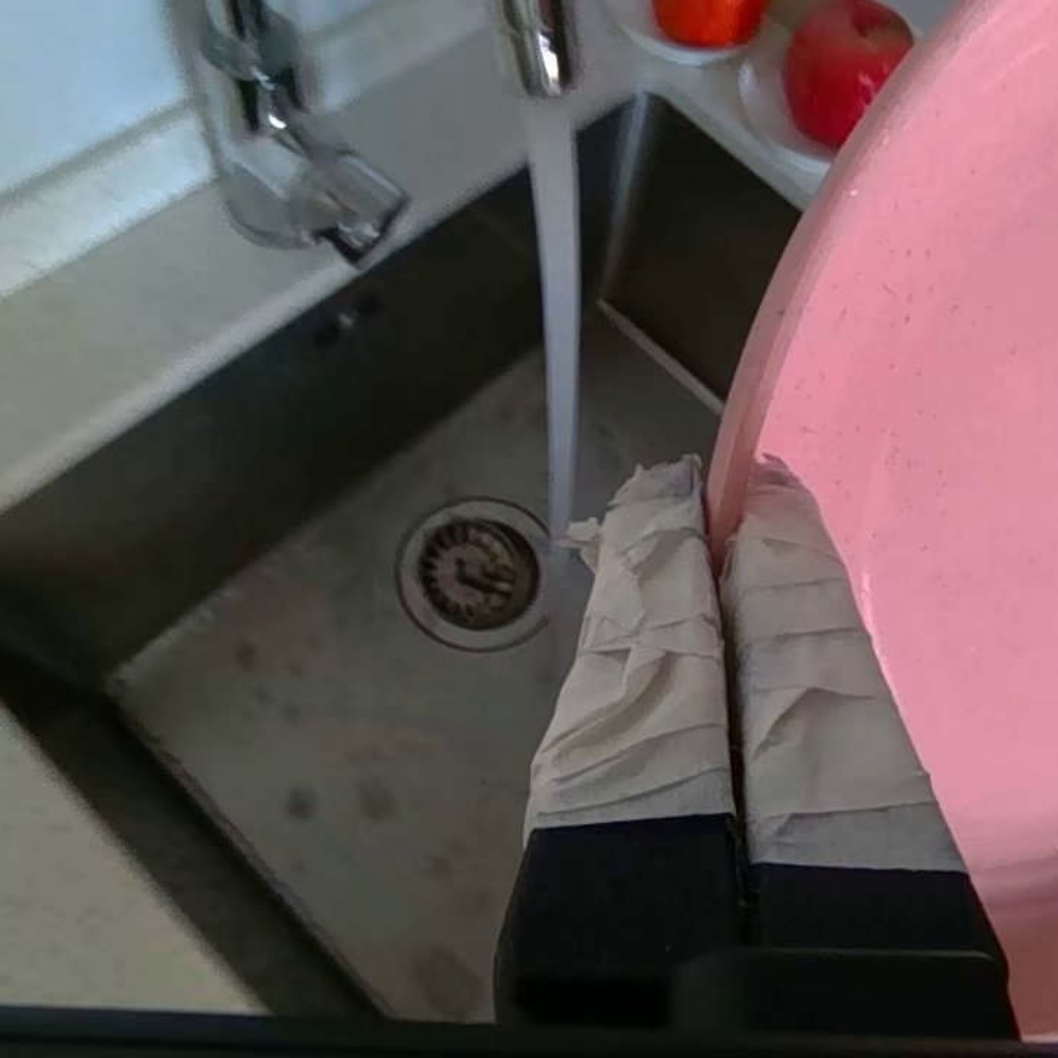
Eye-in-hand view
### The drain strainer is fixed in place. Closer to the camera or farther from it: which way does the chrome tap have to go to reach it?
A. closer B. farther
B. farther

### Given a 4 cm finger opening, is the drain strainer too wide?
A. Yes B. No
A. Yes

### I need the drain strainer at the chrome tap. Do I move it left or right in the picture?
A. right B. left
B. left

